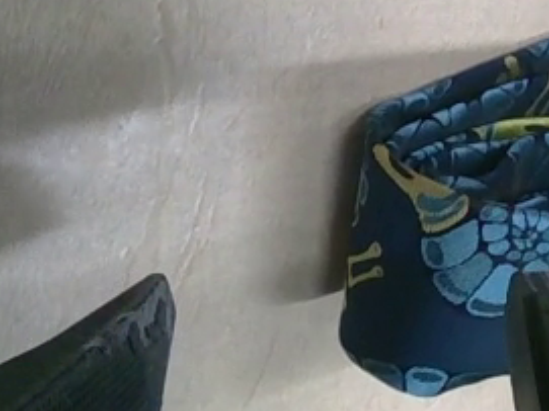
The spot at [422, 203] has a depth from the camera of 174 mm.
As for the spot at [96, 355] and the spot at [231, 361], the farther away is the spot at [231, 361].
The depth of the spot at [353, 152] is 204 mm.
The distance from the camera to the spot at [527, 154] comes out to 203 mm.
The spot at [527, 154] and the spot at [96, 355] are 126 mm apart.
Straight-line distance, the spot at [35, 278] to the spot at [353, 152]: 76 mm.
